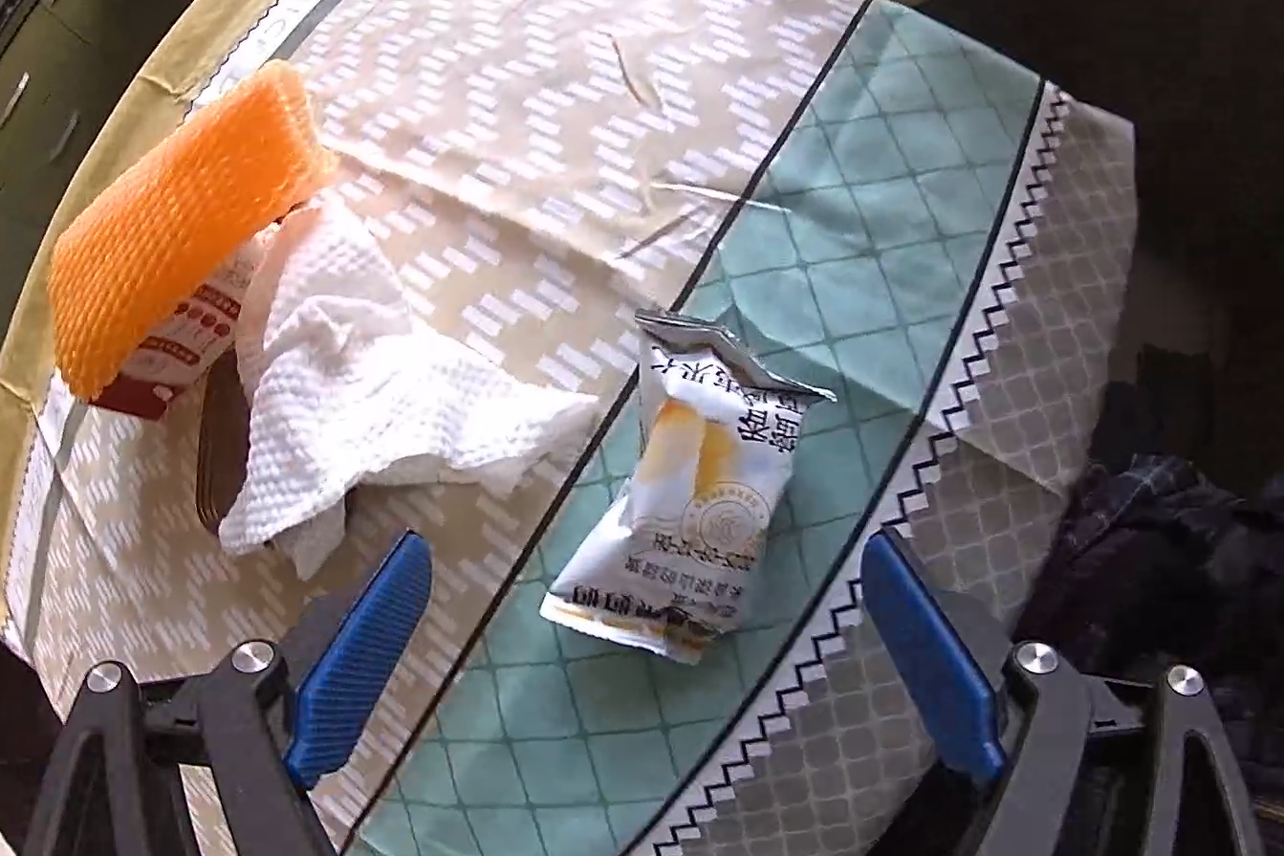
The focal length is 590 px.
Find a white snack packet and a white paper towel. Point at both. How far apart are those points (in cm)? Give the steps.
White snack packet: pixel (663, 576), depth ≈ 14.2 cm
White paper towel: pixel (355, 390), depth ≈ 15.9 cm
Difference in the image plane ≈ 10.1 cm
Depth difference = 15.9 - 14.2 = 1.7 cm
Total distance = sqrt(difference in the image plane^2 + depth difference^2) = sqrt(10.1^2 + 1.7^2) = 10.2 cm
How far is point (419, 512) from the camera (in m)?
0.18
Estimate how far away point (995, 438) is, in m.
0.16
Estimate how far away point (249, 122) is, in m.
0.13
